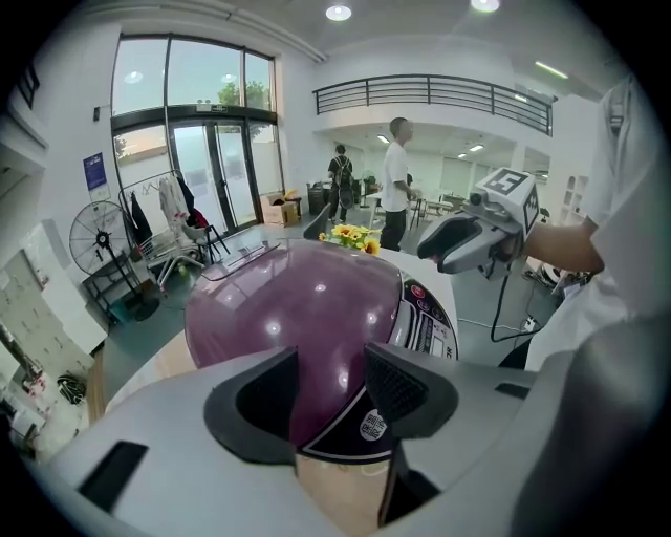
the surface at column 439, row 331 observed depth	0.14 m.
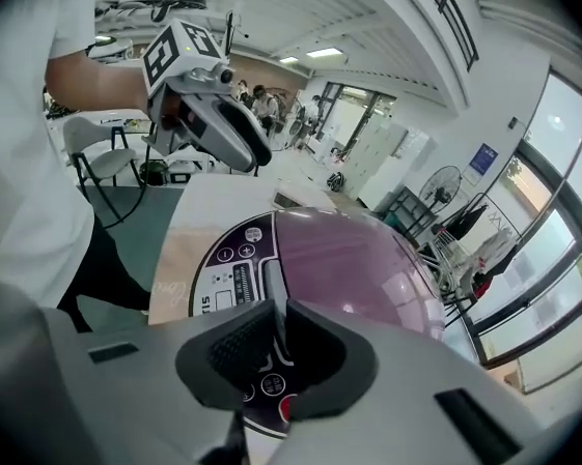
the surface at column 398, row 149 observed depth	2.34 m.
